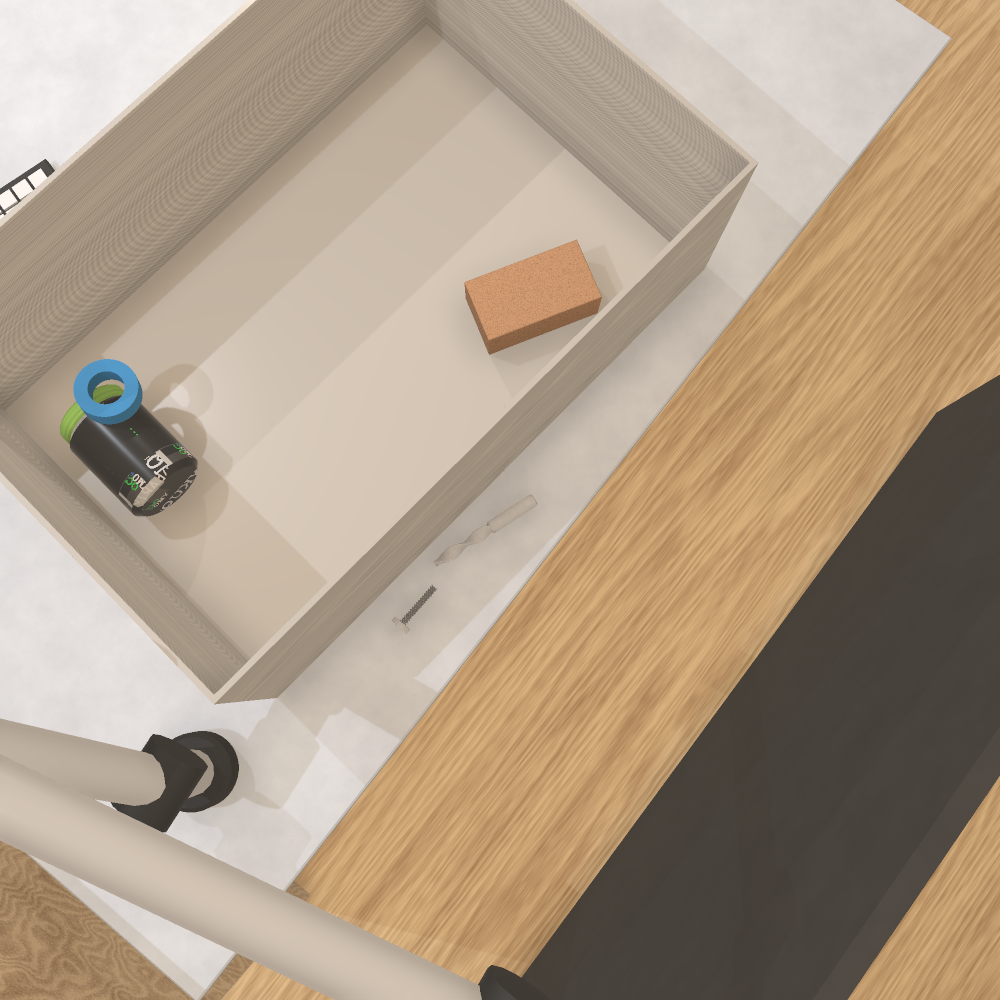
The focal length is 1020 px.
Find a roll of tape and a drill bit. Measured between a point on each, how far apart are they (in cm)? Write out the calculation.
Roll of tape: at (115, 408), depth ≈ 91.7 cm
Drill bit: at (489, 528), depth ≈ 98.5 cm
Offset in the image plane ≈ 35.2 cm
Depth offset = 98.5 - 91.7 = 6.8 cm
Total distance = sqrt(offset in the image plane^2 + depth offset^2) = sqrt(35.2^2 + 6.8^2) = 35.9 cm
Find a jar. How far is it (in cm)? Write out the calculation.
Location: (131, 455)
Opposite edges: (98, 478), (156, 420)
Size in pixels = sqrt((156 - 98)^2 + (478 - 420)^2) = 82 px
Real size ≈ 7.4 cm
Distance = focal length * real size / size in pixels = 1020 * 7.4 / 82 = 92.0 cm
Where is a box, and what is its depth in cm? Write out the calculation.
Location: (532, 297)
Opposite edges: (474, 319), (591, 274)
Size in pixels = sqrt((591 - 474)^2 + (319 - 274)^2) = 125 px
Real size ≈ 12.1 cm
Distance = focal length * real size / size in pixels = 1020 * 12.1 / 125 = 98.7 cm
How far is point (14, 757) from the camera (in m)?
0.675
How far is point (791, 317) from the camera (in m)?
1.826
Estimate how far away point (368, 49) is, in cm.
103.4
